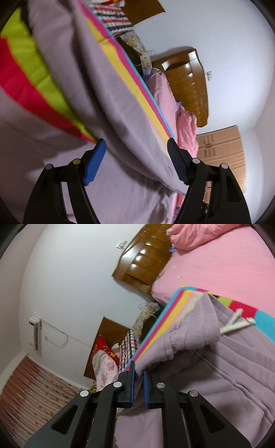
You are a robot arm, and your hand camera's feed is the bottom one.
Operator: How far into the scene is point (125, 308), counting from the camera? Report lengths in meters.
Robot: 1.545 m
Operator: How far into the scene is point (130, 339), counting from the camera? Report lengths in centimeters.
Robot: 141.8 cm
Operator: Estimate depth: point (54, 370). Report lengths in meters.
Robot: 1.975 m
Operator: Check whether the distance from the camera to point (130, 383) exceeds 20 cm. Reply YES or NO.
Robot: NO
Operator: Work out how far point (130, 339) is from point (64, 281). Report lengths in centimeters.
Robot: 144.6 cm
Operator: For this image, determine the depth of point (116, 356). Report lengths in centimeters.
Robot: 150.6 cm
